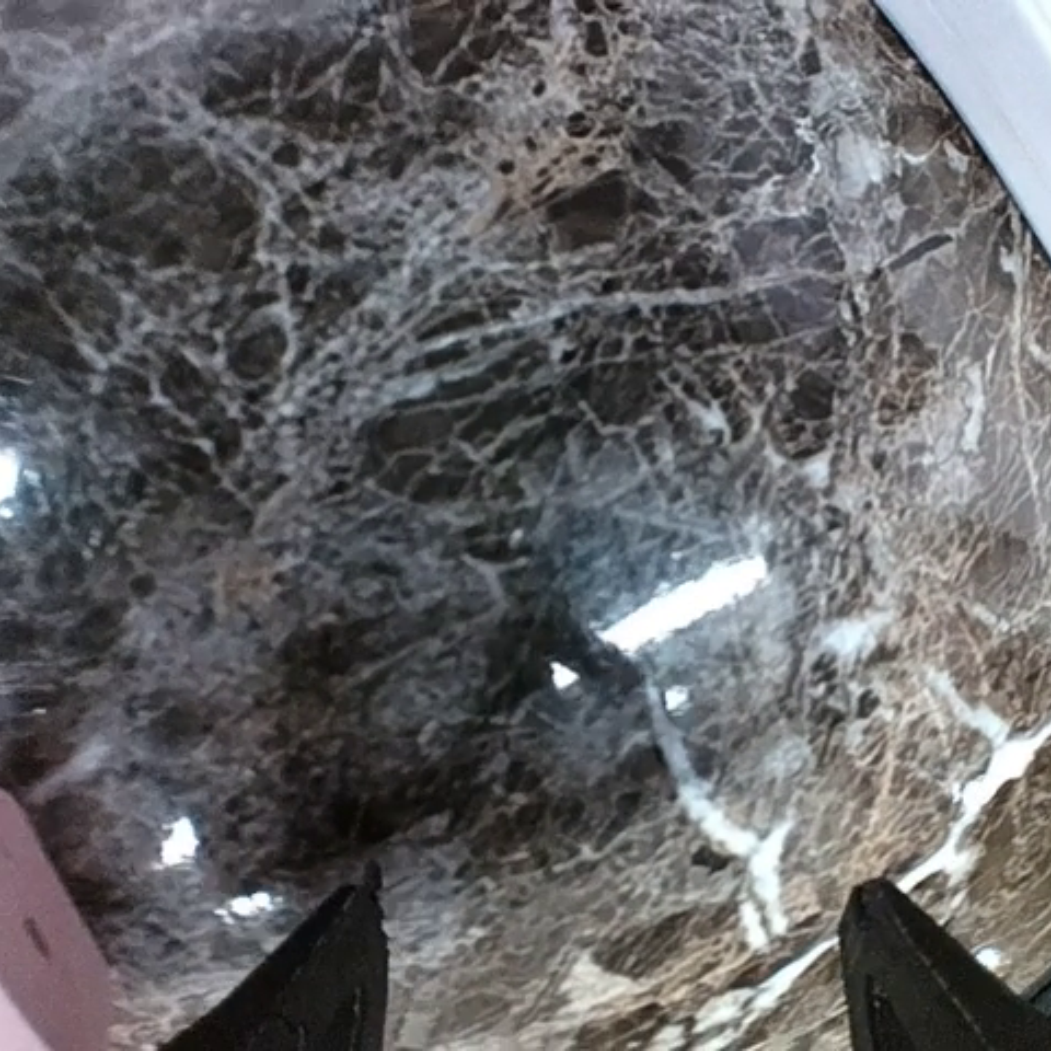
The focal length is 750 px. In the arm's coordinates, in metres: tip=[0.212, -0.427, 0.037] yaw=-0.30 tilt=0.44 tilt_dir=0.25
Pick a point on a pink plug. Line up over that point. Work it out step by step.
Pink plug: pixel (14, 962)
Going straight down, the gripper lands at: (570, 842)
Offset right in the picture ≈ -0.088 m
Offset up in the picture ≈ -0.001 m
Picture right, in the arm's axes = (cos(yaw), sin(yaw)) = (cos(-0.30), sin(-0.30)) = (0.955, -0.296)
Picture up, in the arm's axes = (-sin(yaw), cos(yaw)) = (0.296, 0.955)
Move = offset right * picture right + offset up * picture up = -0.088 * (0.955, -0.296) + (-0.001) * (0.296, 0.955) = (-0.084, 0.025) m
Target = tip + move = (0.212, -0.427) + (-0.084, 0.025) = (0.128, -0.402) m
Distance to move = sqrt((-0.084)^2 + 0.025^2) = 0.088 m
Lined up before the move (within 0.02 m)? 0.088 >= 0.02, so no
